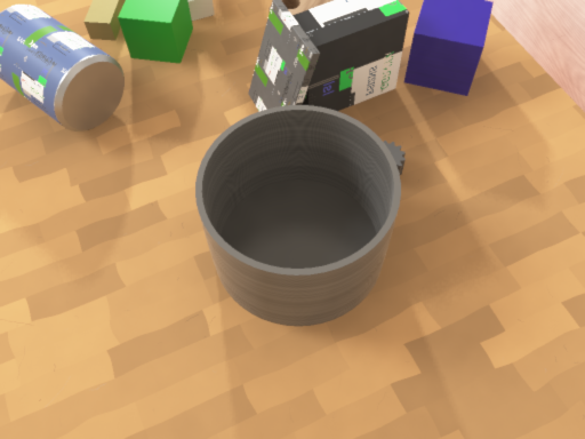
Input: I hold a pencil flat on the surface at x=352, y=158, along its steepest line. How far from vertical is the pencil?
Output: 1 degree
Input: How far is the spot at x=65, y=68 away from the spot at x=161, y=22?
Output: 0.11 m
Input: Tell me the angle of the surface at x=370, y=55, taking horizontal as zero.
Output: 90 degrees
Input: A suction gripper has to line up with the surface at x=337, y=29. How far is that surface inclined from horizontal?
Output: 0 degrees
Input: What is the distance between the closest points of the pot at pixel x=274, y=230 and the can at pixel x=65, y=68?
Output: 0.15 m
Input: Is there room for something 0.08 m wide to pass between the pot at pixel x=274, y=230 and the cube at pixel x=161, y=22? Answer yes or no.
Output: yes
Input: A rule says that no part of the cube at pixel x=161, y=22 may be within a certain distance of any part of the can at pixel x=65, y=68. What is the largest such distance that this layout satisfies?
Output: 0.04 m
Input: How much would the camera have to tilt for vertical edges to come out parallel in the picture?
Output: 59 degrees
